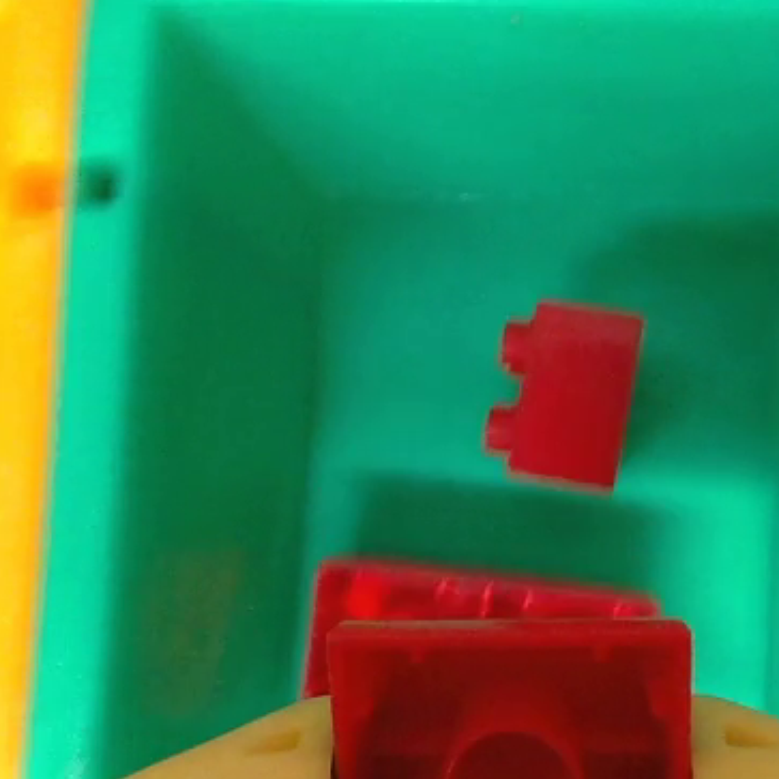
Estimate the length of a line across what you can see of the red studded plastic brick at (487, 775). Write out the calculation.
Actual size ≈ 3.0 cm
Opposite edges: (333, 775), (689, 775)
Size in the image = 689 − 333 = 356 px
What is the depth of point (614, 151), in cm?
14.7
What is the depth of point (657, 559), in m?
0.174
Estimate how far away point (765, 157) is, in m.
0.143
